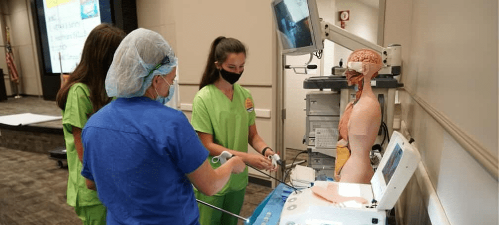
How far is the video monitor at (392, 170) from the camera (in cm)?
83.5
